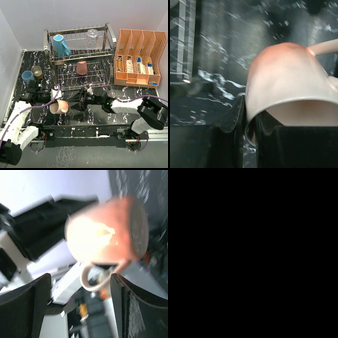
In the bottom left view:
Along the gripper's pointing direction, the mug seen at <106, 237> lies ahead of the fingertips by 3 centimeters.
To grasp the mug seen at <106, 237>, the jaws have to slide right.
